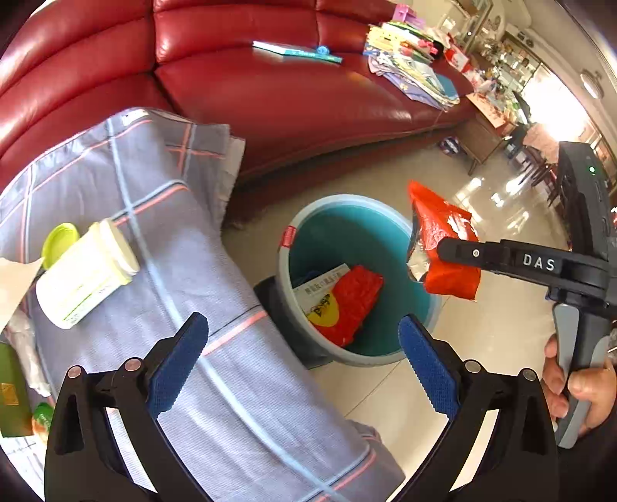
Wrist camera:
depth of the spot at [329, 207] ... 327 millimetres
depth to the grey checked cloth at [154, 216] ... 193 millimetres
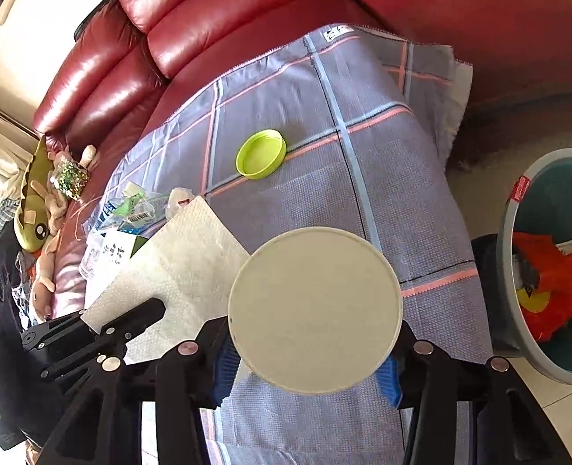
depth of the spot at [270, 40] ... 518 millimetres
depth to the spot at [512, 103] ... 297 millimetres
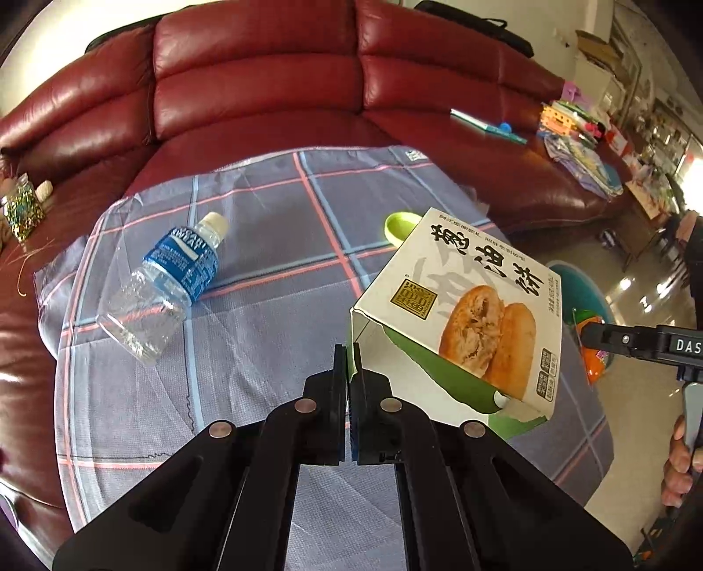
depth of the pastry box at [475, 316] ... 103 millimetres
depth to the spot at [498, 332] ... 99 millimetres
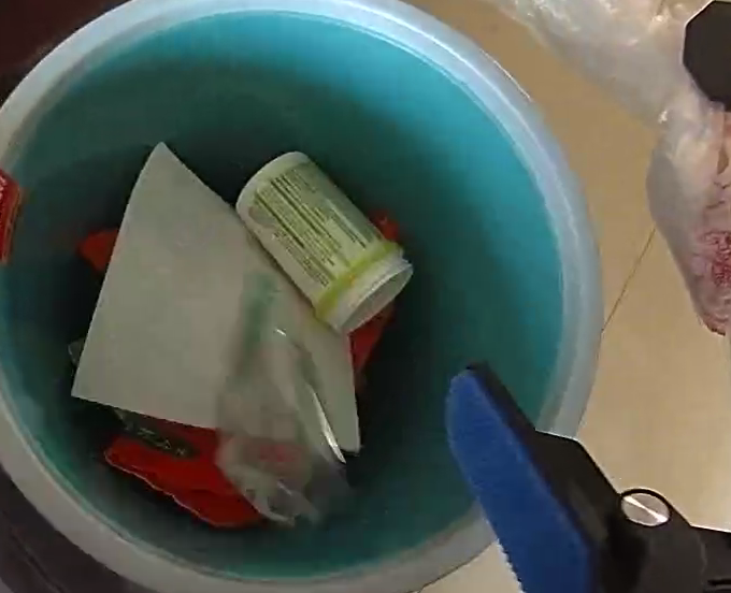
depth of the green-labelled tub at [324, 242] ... 321 millimetres
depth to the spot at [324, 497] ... 295 millimetres
